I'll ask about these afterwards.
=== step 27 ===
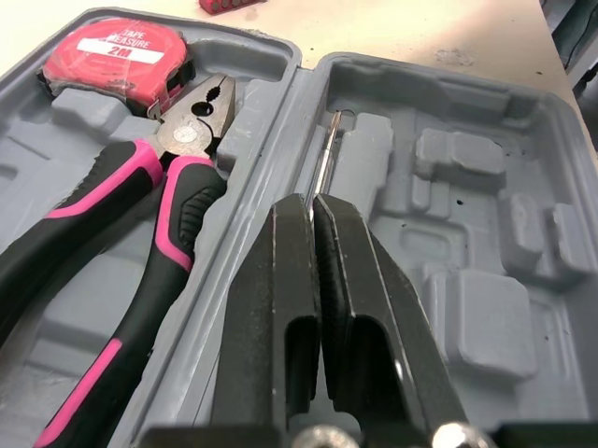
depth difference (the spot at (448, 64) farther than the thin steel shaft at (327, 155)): 0.08 m
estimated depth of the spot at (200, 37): 0.18 m
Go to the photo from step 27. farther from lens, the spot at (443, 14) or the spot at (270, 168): The spot at (443, 14)
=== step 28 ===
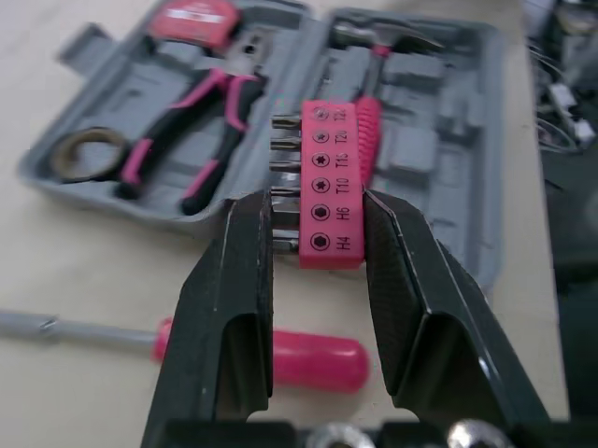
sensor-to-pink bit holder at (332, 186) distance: 0.09 m
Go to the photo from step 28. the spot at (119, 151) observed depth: 0.20 m
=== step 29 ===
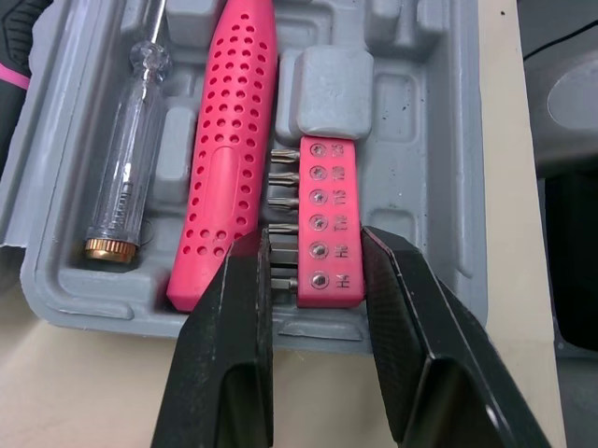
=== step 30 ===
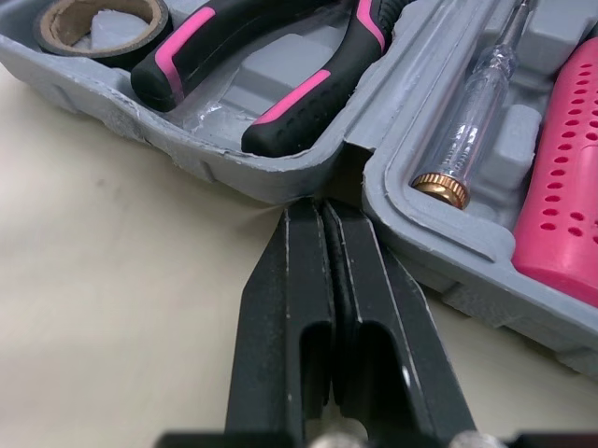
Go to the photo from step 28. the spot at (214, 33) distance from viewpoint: 0.24 m
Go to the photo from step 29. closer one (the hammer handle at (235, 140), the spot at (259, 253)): The spot at (259, 253)
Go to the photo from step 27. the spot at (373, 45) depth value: 0.24 m
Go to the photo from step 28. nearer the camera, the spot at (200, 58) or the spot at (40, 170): The spot at (40, 170)
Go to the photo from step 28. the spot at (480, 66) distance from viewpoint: 0.24 m
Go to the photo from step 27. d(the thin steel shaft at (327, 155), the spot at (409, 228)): 0.04 m
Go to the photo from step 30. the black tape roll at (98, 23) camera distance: 0.12 m
